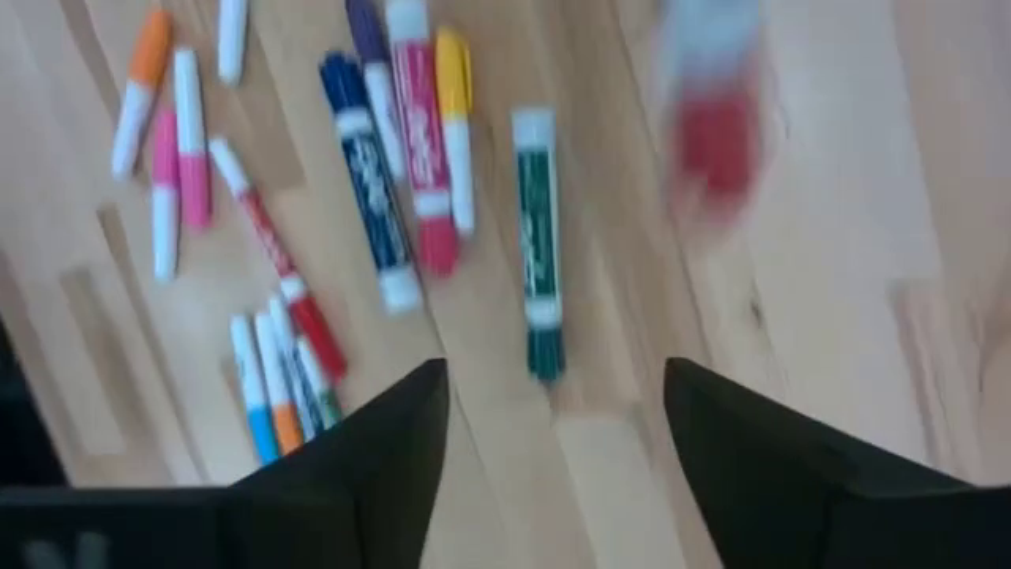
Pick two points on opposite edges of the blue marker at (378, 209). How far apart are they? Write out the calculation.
Physical size ~ 12.0 cm
Endpoints: (335, 53), (406, 310)
Apparent size = sqrt((406 - 335)**2 + (310 - 53)**2) = 267 px
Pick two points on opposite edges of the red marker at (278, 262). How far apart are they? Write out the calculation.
Physical size ~ 13.6 cm
Endpoints: (213, 140), (340, 378)
Apparent size = sqrt((340 - 213)**2 + (378 - 140)**2) = 270 px
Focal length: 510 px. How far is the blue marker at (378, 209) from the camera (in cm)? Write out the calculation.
Depth = focal length * physical size / apparent size = 510 * 12.0 / 267 = 22.9 cm
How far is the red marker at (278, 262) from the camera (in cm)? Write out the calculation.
Depth = focal length * physical size / apparent size = 510 * 13.6 / 270 = 25.7 cm
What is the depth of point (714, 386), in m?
0.089
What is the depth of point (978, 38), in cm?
19.2
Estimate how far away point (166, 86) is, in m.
0.262
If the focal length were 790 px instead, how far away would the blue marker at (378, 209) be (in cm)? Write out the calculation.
Depth = focal length * physical size / apparent size = 790 * 12.0 / 267 = 35.5 cm
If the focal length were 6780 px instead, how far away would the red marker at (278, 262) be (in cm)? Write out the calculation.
Depth = focal length * physical size / apparent size = 6780 * 13.6 / 270 = 341.5 cm
